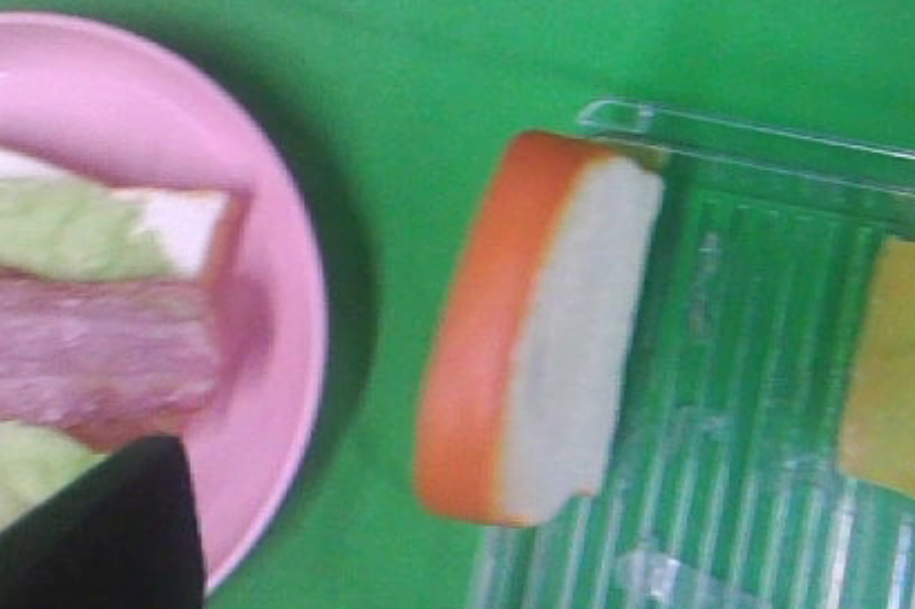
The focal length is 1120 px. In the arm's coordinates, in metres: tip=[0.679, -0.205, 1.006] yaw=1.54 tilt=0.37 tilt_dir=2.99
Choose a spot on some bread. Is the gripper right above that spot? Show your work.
Bread: pixel (546, 325)
Going straight down, the gripper lands at: (547, 339)
Gap right in the picture: about 0.000 m
Gap up in the picture: about 0.003 m
Picture right, in the arm's axes = (cos(yaw), sin(yaw)) = (cos(1.54), sin(1.54)) = (0.031, 1.000)
Picture up, in the arm's axes = (-sin(yaw), cos(yaw)) = (-1.000, 0.031)
Move = gap right * picture right + gap up * picture up = 0.000 * (0.031, 1.000) + 0.003 * (-1.000, 0.031) = (-0.003, 0.000) m
Target = tip + move = (0.679, -0.205) + (-0.003, 0.000) = (0.676, -0.205) m
Length of the move = sqrt((-0.003)^2 + 0.000^2) = 0.003 m
Lined up (within 0.02 m)? 0.003 < 0.02, so yes
